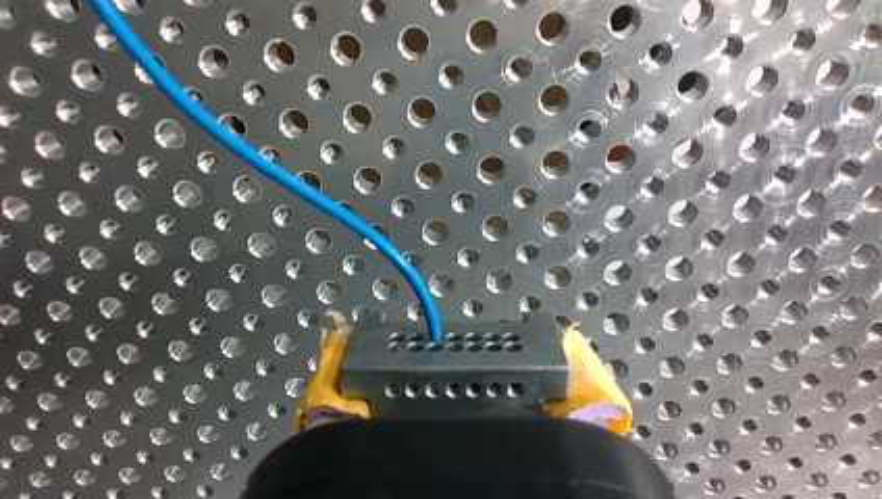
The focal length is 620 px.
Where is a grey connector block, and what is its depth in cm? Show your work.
Location: (487, 373)
Edges: (343, 369), (566, 364)
Size in the image = √((566 − 343)² + (369 − 364)²) = 223 px
Actual size ≈ 3.9 cm
Distance = focal length × actual size / size in the image = 620 × 3.9 / 223 = 10.8 cm
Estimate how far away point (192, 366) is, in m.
0.239
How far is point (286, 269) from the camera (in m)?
0.219
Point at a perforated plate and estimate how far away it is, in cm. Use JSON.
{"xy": [608, 154], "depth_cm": 20.0}
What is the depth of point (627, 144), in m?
0.195
